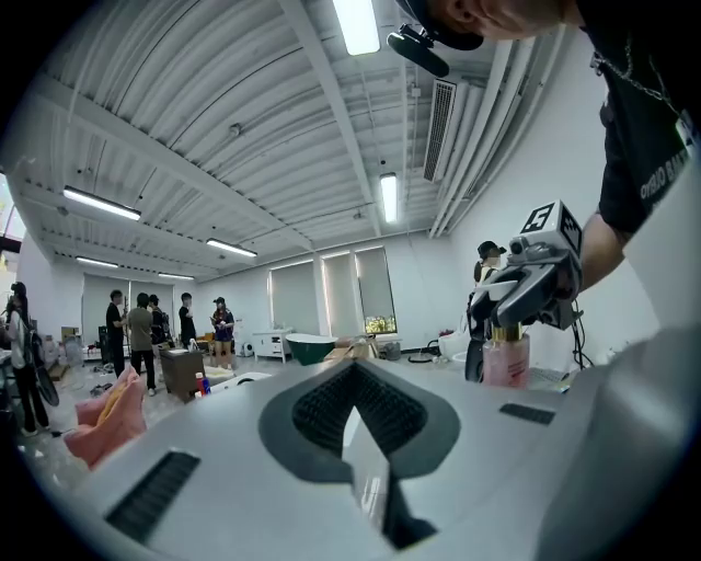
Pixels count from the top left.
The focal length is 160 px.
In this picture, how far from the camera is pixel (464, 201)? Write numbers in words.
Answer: Two hundred twenty-nine centimetres.
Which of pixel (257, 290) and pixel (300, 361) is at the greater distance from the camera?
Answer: Pixel (257, 290).
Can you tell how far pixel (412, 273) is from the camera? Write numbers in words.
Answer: Three hundred seventy-two centimetres.
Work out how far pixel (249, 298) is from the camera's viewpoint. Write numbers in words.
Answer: Four hundred seventy-three centimetres.
